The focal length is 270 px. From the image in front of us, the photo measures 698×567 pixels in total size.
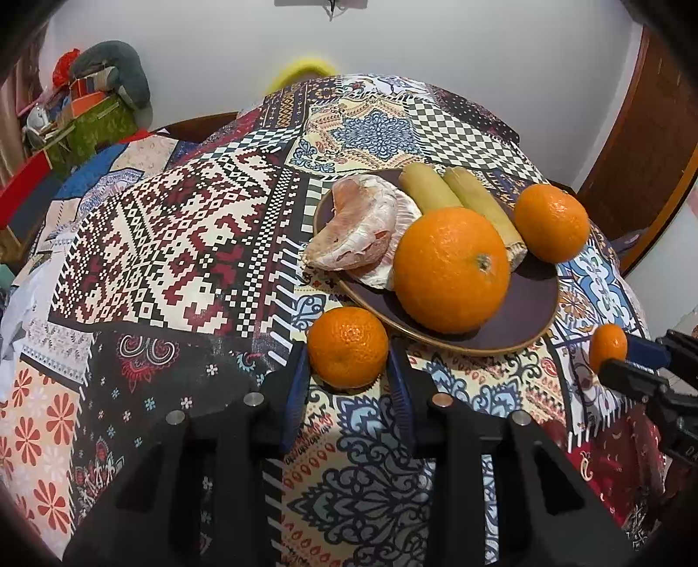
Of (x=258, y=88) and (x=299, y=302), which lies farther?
(x=258, y=88)

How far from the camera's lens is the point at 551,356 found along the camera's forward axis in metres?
0.136

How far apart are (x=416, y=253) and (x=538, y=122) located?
189.0 centimetres

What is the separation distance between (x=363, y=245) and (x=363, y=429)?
0.088 m

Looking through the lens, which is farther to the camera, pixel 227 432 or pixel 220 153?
pixel 220 153

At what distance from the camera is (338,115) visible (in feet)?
1.149

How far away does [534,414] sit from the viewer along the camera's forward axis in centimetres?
11.5

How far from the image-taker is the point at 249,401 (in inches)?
2.95

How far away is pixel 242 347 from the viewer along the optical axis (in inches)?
4.89

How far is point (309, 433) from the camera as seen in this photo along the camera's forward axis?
0.347 feet

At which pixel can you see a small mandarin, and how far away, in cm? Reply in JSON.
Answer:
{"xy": [347, 346], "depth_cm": 10.4}

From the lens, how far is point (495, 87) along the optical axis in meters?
1.037

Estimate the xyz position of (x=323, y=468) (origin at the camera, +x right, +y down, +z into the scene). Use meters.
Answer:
(-0.011, 0.081, 0.096)

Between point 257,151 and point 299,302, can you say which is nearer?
point 299,302

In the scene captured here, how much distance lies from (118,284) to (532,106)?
76.08 inches

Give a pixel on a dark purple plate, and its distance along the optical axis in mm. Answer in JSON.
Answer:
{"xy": [519, 314], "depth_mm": 148}

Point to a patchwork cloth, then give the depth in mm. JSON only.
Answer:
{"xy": [174, 244], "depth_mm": 154}

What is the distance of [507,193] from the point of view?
270 millimetres

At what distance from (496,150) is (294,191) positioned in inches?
13.21

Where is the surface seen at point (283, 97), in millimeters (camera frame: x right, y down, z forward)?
(-127, -355, 418)
